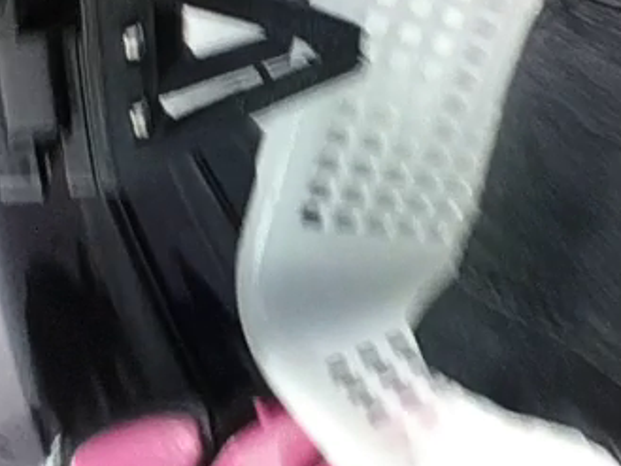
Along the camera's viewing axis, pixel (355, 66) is 180mm out.
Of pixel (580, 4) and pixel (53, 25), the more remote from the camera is pixel (580, 4).
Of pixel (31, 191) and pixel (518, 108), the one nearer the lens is pixel (31, 191).
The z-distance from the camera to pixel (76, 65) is 158mm.
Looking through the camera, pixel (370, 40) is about 209mm away.
